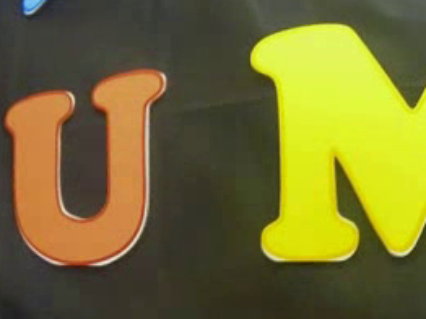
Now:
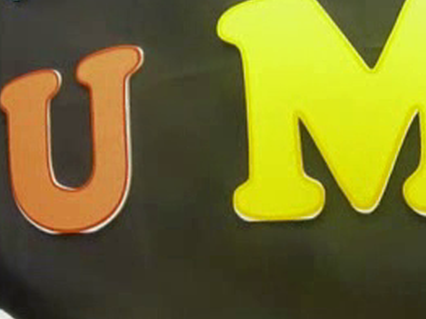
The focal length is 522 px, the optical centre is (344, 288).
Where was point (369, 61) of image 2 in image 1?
[410, 100]
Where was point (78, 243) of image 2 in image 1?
[86, 276]
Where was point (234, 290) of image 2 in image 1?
out of view
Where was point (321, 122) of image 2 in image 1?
[358, 162]
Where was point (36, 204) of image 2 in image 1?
[42, 233]
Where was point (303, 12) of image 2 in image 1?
[342, 46]
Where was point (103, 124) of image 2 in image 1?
[120, 151]
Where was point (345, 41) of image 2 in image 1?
[385, 79]
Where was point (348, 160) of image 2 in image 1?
[385, 201]
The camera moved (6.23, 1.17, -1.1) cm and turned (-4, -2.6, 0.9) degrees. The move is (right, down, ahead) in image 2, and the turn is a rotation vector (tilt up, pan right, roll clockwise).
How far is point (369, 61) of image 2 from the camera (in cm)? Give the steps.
Match in image 1: (410, 100)
Lens distortion: too large to triangulate
Depth by eye ≈ 51.8 cm
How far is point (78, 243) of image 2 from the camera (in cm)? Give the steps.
Match in image 1: (86, 276)
Lens distortion: too large to triangulate
Depth by eye ≈ 70.7 cm
